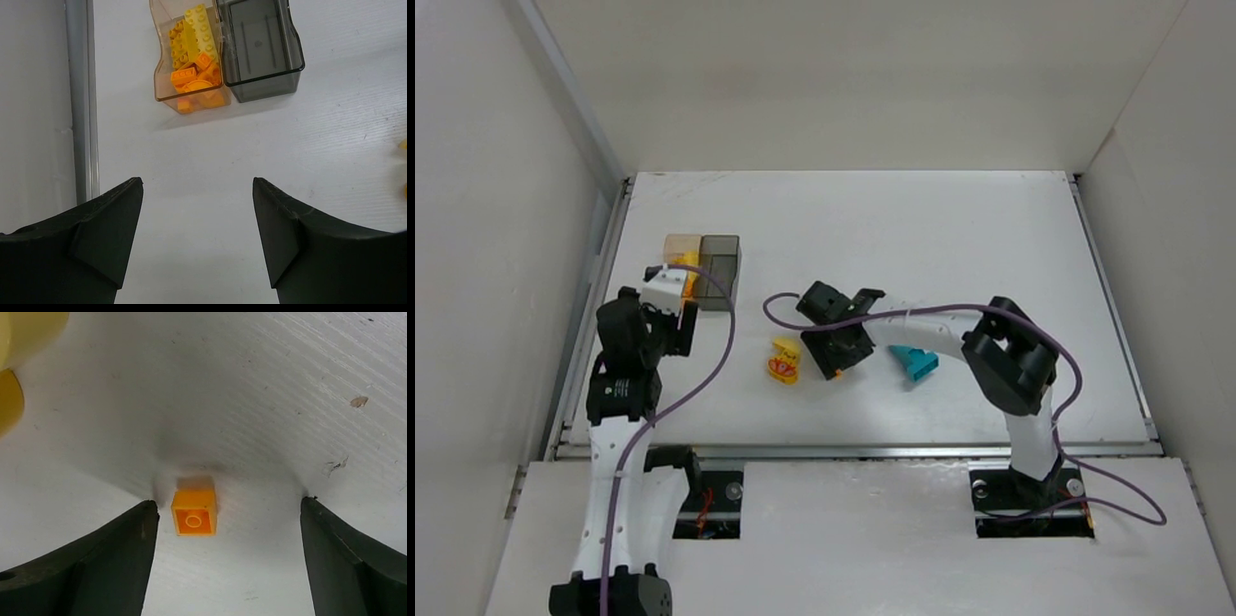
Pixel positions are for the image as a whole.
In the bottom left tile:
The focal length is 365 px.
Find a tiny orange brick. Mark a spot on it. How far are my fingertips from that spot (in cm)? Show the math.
Where the fingertips would meet: at (228, 506), depth ≈ 14.9 cm
Tiny orange brick: at (194, 508), depth ≈ 14.3 cm
Ahead = object depth - fingertip depth = 14.3 - 14.9 = -0.6 cm
Right of the fingertips ≈ -1.3 cm
Down from the fingertips ≈ 0.0 cm
Distance = √(ahead² + right² + down²) = √((-0.6)² + (-1.3)² + 0.0²) = 1.4 cm
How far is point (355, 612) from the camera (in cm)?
7.7
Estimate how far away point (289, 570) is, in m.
0.174
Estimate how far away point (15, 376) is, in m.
0.124
